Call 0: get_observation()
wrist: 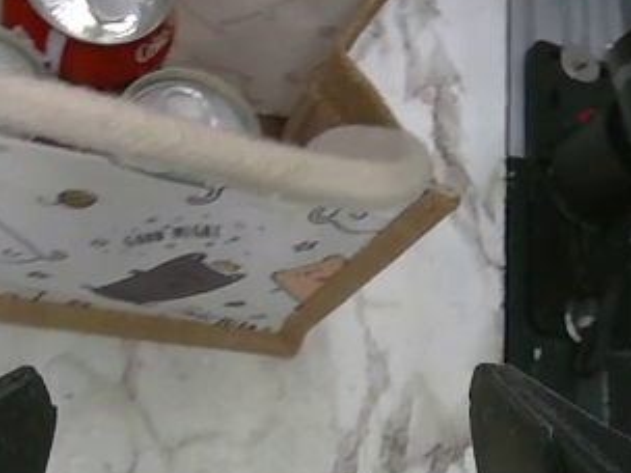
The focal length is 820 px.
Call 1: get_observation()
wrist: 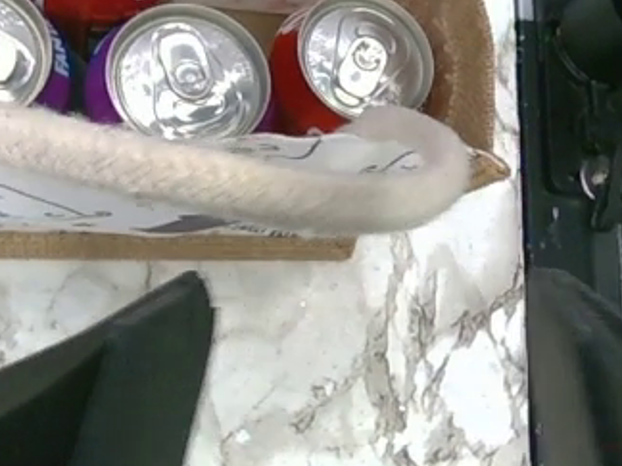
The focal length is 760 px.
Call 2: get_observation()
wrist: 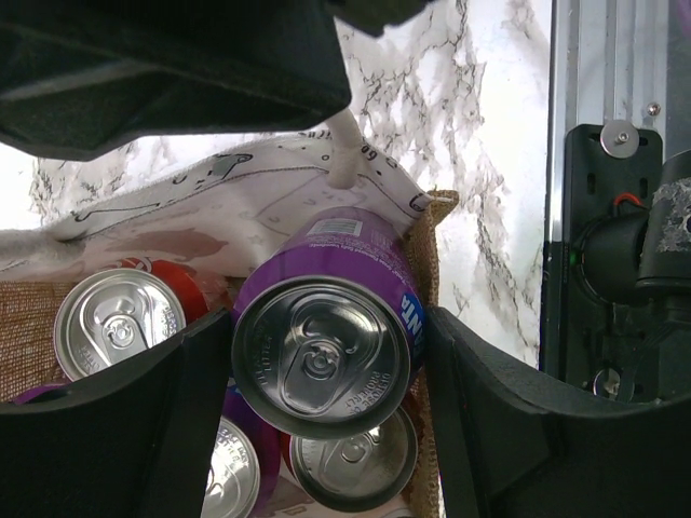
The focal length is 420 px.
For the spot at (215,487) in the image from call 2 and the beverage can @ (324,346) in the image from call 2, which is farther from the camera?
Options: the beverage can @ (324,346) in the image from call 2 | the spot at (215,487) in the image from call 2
the spot at (215,487) in the image from call 2
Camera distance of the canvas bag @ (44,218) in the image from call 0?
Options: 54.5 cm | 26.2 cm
26.2 cm
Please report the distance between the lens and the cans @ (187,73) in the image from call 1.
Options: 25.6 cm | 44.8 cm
25.6 cm
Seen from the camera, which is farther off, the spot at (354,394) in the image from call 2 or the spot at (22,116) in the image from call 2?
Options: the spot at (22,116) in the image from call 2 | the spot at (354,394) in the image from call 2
the spot at (354,394) in the image from call 2
